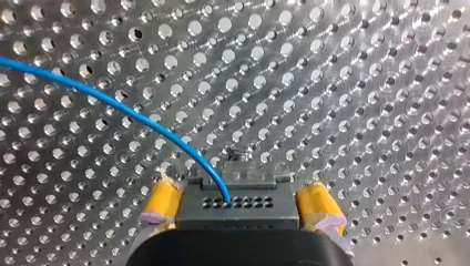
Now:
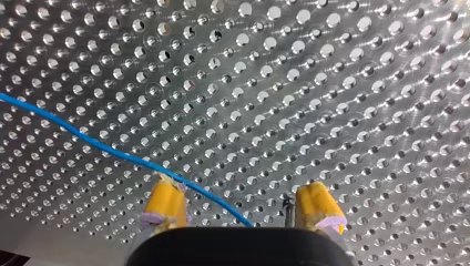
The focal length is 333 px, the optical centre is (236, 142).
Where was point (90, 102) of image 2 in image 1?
out of view
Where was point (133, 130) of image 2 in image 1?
[32, 119]
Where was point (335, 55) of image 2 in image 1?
out of view
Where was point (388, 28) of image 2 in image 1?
out of view
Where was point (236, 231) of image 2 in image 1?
on the gripper
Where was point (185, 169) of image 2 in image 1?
[107, 150]
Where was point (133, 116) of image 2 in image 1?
[26, 101]
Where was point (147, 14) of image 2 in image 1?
out of view
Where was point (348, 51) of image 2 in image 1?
out of view
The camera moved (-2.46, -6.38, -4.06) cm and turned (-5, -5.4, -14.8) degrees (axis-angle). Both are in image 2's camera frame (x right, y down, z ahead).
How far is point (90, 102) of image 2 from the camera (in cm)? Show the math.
Match in image 1: out of view, so can't triangulate
Depth ≈ 29.8 cm
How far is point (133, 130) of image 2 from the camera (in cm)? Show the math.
Match in image 1: (32, 119)
Lens distortion: small
With the camera's turn undone = (32, 119) rotated by (5, 5.4, 14.8) degrees = (85, 46)
Disparity in y = 46 - 130 = -84 px
Pixels from centre = 46 - 142 = -96 px
Depth = (focal length · move down - pixels from centre · move ahead) / disparity = (333 · (-6.38) - (-96) · (-4.06)) / (-84) = (-2124.54 - 389.76) / (-84) = -2514.3 / (-84) = 29.9 cm
